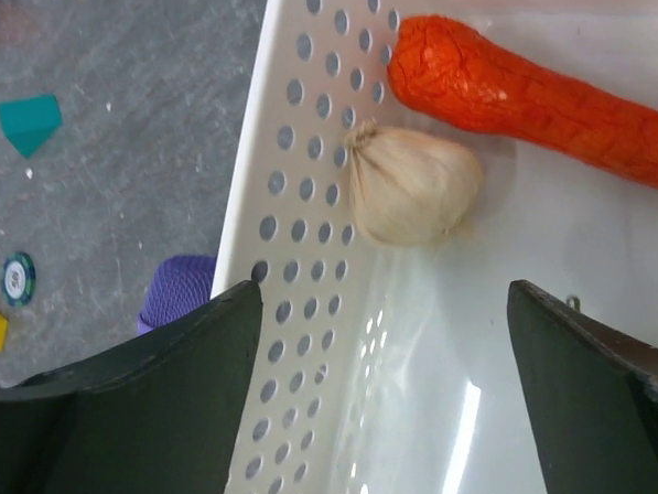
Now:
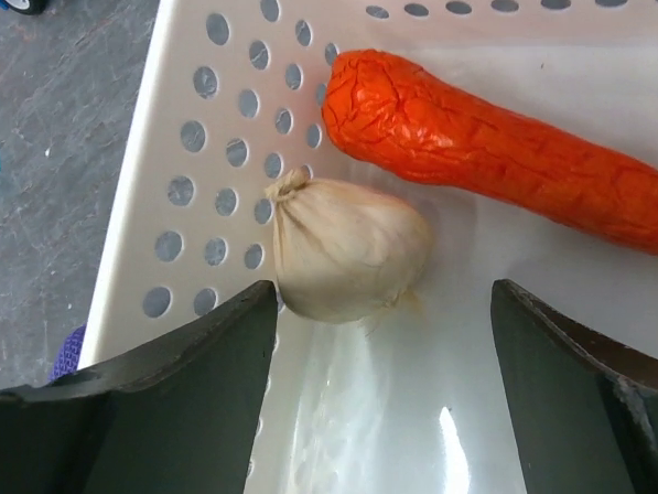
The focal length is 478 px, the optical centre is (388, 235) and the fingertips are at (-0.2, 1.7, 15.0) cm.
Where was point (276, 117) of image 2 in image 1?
[351, 75]
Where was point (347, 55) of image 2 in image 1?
[415, 20]
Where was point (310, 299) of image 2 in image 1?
[384, 226]
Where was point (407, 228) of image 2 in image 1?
[466, 167]
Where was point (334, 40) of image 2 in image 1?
[396, 7]
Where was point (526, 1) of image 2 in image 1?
out of view
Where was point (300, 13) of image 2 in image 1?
out of view
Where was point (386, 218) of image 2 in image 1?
[447, 158]
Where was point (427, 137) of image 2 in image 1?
[485, 91]
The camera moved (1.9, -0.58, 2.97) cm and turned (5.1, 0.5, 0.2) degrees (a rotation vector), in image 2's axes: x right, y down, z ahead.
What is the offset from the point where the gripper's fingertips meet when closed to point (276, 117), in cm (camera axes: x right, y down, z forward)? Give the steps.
Same point in image 1: (351, 75)
Lens distortion: small
With the camera's turn undone = (351, 75) rotated by (-5.1, -0.5, -0.2) degrees = (347, 121)
Shift in x = 347 - 276 = 71 px
Pixels from centre = 347 - 388 = -41 px
Depth = (focal length · move right - pixels from centre · move ahead) / shift = (478 · 1.9 - (-41) · 2.97) / 71 = (908.2 - (-121.77)) / 71 = 1029.97 / 71 = 14.5 cm
Right of the camera = (x - centre x) · depth / focal length = (276 - 388) · 14.5 / 478 = -3.4 cm
Down from the camera = (y - centre y) · depth / focal length = (117 - 235) · 14.5 / 478 = -3.6 cm
From the fingertips = (right, down, depth) - fingertips = (-3.4, -3.6, 14.5) - (-0.2, 1.7, 15.0) = (-3.2, -5.3, -0.5) cm
Would closing now pinch that exact spot? no
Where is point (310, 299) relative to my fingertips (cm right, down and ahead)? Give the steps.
Same point in image 1: (384, 226)
Lens distortion: small
With the camera's turn undone = (384, 226) rotated by (-5.1, -0.5, -0.2) degrees = (380, 269)
Shift in x = 380 - 310 = 70 px
Pixels from centre = 380 - 388 = -8 px
Depth = (focal length · move right - pixels from centre · move ahead) / shift = (478 · 1.9 - (-8) · 2.97) / 70 = (908.2 - (-23.76)) / 70 = 931.96 / 70 = 13.3 cm
Right of the camera = (x - centre x) · depth / focal length = (310 - 388) · 13.3 / 478 = -2.2 cm
Down from the camera = (y - centre y) · depth / focal length = (299 - 235) · 13.3 / 478 = 1.8 cm
From the fingertips = (right, down, depth) - fingertips = (-2.2, 1.8, 13.3) - (-0.2, 1.7, 15.0) = (-2.0, 0.1, -1.7) cm
Would closing now pinch that exact spot? maybe
